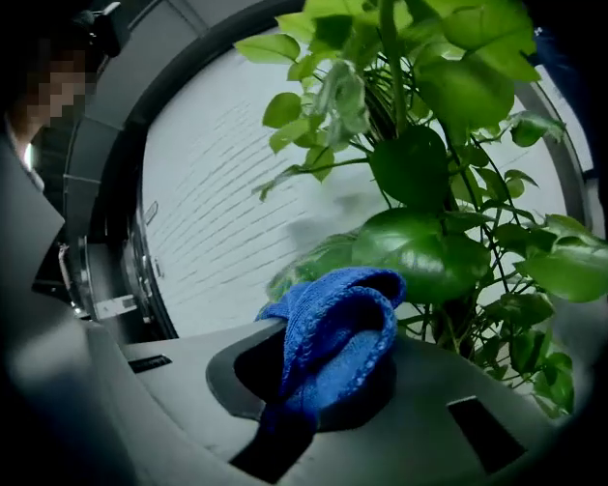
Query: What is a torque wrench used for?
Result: It is used to tighten a bolt or nut to a chosen torque.
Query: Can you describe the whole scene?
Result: A fisheye view shows a bunched blue cloth at the front of a pale gripper, with a leafy green plant on the right. Behind them is a bright white surface with rows of faint lines. A person with a blurred face is partly visible at the left edge.
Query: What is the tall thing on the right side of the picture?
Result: It is a leafy green plant.
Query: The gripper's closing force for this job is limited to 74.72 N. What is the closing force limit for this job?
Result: 74.72 N
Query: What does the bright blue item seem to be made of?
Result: Soft, textured fabric
Query: depth check: the spot at pixel x=334, y=192 beyond the spot at pixel x=181, y=236? Yes or no?
Result: No
